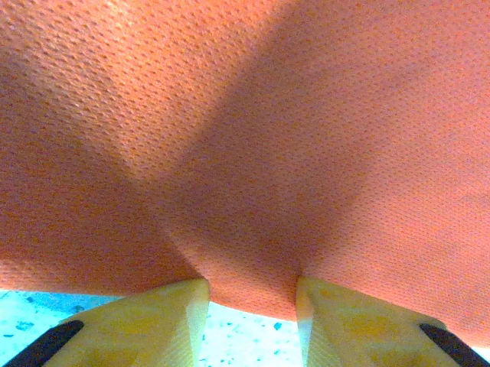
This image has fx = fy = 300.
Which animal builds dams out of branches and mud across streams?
Beavers build dams across streams.
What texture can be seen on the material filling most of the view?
It has a mesh-like texture of many tiny dots or holes.
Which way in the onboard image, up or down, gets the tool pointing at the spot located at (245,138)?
up
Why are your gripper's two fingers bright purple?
They aren't purple; they look yellowish.
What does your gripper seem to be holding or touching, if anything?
Possibly the orange fabric, but it's hard to tell.
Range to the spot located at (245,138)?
7.4 cm
